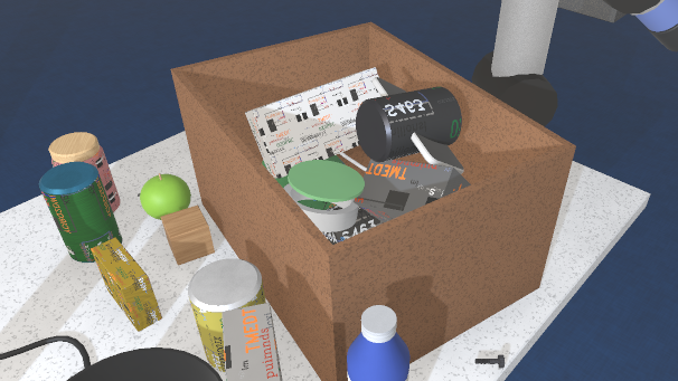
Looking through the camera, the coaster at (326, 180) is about 66.3 cm away.
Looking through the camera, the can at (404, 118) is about 64.1 cm away.
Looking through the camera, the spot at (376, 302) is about 54.6 cm away.
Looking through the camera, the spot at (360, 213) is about 75.1 cm away.
